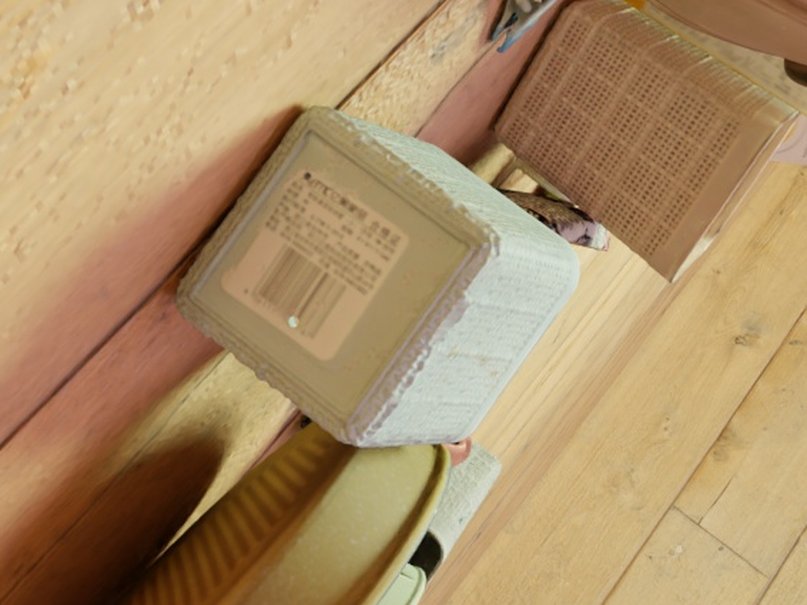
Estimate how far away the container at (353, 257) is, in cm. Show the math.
Endpoints: (245, 188), (512, 380)
Actual size ≈ 11.0 cm
Size in pixels = √((512 − 245)² + (380 − 188)²) = 329 px
Focal length ≈ 1310 px
Distance from the camera = focal length × actual size / size in pixels = 1310 × 11.0 / 329 = 43.8 cm
